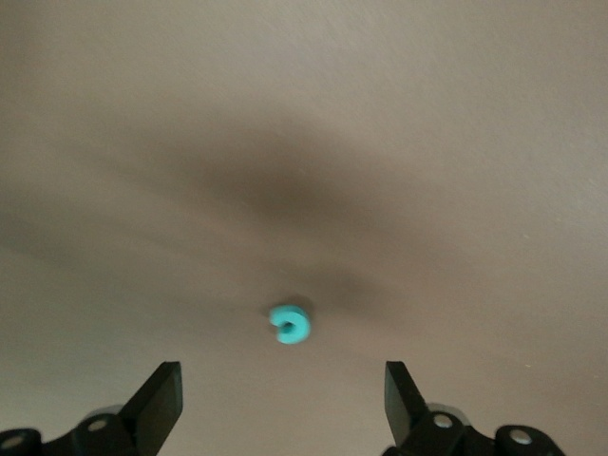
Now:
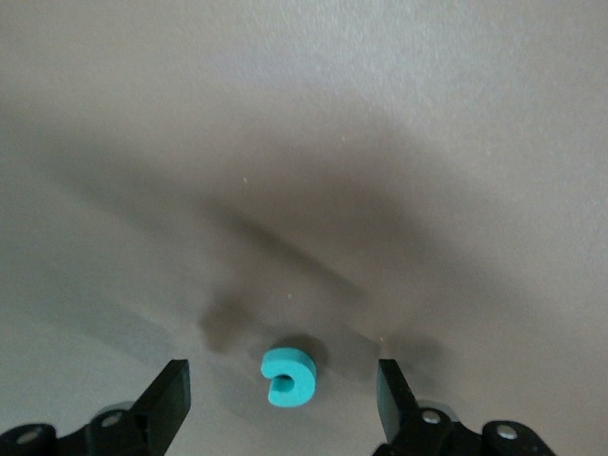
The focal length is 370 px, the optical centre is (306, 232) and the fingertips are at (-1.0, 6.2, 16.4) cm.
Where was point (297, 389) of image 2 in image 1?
[298, 330]
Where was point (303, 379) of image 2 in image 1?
[301, 323]
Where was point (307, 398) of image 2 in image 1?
[305, 335]
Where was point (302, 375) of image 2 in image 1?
[301, 321]
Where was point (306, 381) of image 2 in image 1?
[304, 324]
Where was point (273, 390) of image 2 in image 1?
[281, 333]
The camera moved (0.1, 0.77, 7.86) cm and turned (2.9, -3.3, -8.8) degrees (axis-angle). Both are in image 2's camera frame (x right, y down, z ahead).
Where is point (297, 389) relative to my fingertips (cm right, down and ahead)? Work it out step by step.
Match in image 1: (298, 330)
Lens distortion: small
Corrected for the turn = (298, 330) rotated by (-2.9, 3.3, 8.8) degrees = (303, 349)
Shift in y = 349 − 389 = -40 px
Pixels from centre = 349 − 232 = 117 px
Depth = (focal length × move down − pixels from centre × move ahead) ÷ shift = (370 × 0.77 − 117 × 7.86) ÷ (-40) = (284.9 − 919.62) ÷ (-40) = -634.72 ÷ (-40) = 15.9 cm
Right of the camera = (x − centre x) × depth ÷ focal length = (297 − 306) × 15.9 ÷ 370 = -0.4 cm
Down from the camera = (y − centre y) × depth ÷ focal length = (389 − 232) × 15.9 ÷ 370 = 6.7 cm
From the fingertips = (right, down, depth) − fingertips = (-0.4, 6.7, 15.9) − (-1.0, 6.2, 16.4) = (0.6, 0.5, -0.5) cm
Between the fingers? yes
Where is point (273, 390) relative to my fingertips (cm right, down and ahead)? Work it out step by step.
Match in image 1: (281, 333)
Lens distortion: small
Corrected for the turn = (281, 333) rotated by (-2.9, 3.3, 8.8) degrees = (285, 349)
Shift in y = 349 − 390 = -41 px
Pixels from centre = 349 − 232 = 117 px
Depth = (focal length × move down − pixels from centre × move ahead) ÷ shift = (370 × 0.77 − 117 × 7.86) ÷ (-41) = (284.9 − 919.62) ÷ (-41) = -634.72 ÷ (-41) = 15.5 cm
Right of the camera = (x − centre x) × depth ÷ focal length = (273 − 306) × 15.5 ÷ 370 = -1.4 cm
Down from the camera = (y − centre y) × depth ÷ focal length = (390 − 232) × 15.5 ÷ 370 = 6.6 cm
From the fingertips = (right, down, depth) − fingertips = (-1.4, 6.6, 15.5) − (-1.0, 6.2, 16.4) = (-0.4, 0.4, -0.9) cm
Between the fingers? yes
